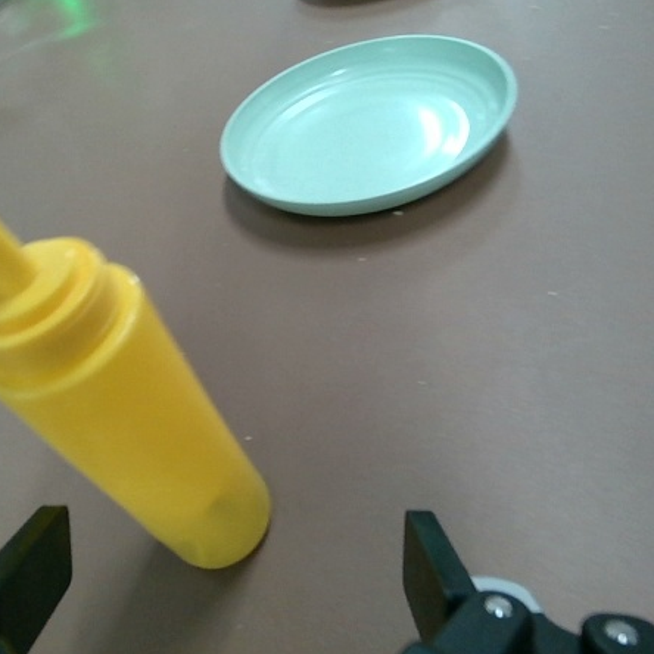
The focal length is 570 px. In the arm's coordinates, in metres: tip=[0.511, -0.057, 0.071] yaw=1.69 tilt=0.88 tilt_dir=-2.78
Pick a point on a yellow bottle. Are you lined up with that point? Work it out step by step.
Yellow bottle: pixel (68, 338)
Spot straight below the gripper: (309, 595)
Error right in the picture ≈ -0.020 m
Error up in the picture ≈ 0.020 m
Picture right, in the arm's axes = (cos(yaw), sin(yaw)) = (cos(1.69), sin(1.69)) = (-0.119, 0.993)
Picture up, in the arm's axes = (-sin(yaw), cos(yaw)) = (-0.993, -0.119)
Move = error right · picture right + error up · picture up = -0.020 · (-0.119, 0.993) + 0.020 · (-0.993, -0.119) = (-0.017, -0.022) m
Target = tip + move = (0.511, -0.057) + (-0.017, -0.022) = (0.494, -0.079) m
Distance to move = √((-0.017)² + (-0.022)²) = 0.028 m
Lined up (within 0.02 m)? 0.028 ≥ 0.02, so no
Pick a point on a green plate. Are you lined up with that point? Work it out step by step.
Green plate: pixel (367, 127)
Spot straight below the gripper: (309, 595)
Error right in the picture ≈ 0.060 m
Error up in the picture ≈ 0.305 m
Picture right, in the arm's axes = (cos(yaw), sin(yaw)) = (cos(1.69), sin(1.69)) = (-0.119, 0.993)
Picture up, in the arm's axes = (-sin(yaw), cos(yaw)) = (-0.993, -0.119)
Move = error right · picture right + error up · picture up = 0.060 · (-0.119, 0.993) + 0.305 · (-0.993, -0.119) = (-0.310, 0.023) m
Target = tip + move = (0.511, -0.057) + (-0.310, 0.023) = (0.201, -0.034) m
Distance to move = √((-0.310)² + 0.023²) = 0.311 m
Lined up (within 0.02 m)? 0.311 ≥ 0.02, so no
